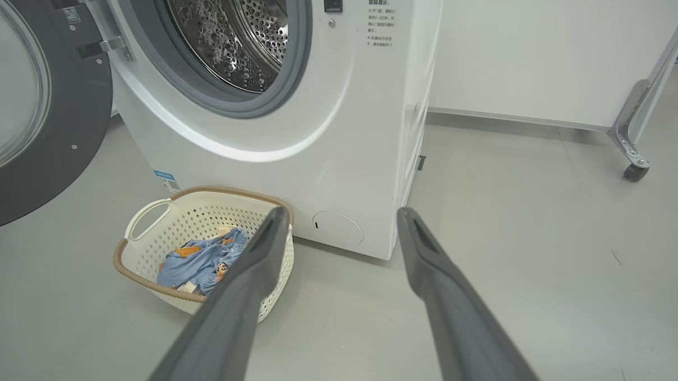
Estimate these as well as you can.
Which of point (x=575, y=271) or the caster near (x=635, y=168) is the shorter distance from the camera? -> point (x=575, y=271)
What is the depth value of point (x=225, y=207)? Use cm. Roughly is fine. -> around 62 cm
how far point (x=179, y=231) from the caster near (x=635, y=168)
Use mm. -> around 1227 mm
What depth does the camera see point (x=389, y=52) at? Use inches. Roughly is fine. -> around 13 in
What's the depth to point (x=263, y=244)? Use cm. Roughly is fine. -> around 9 cm
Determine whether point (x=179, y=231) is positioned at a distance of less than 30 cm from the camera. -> no
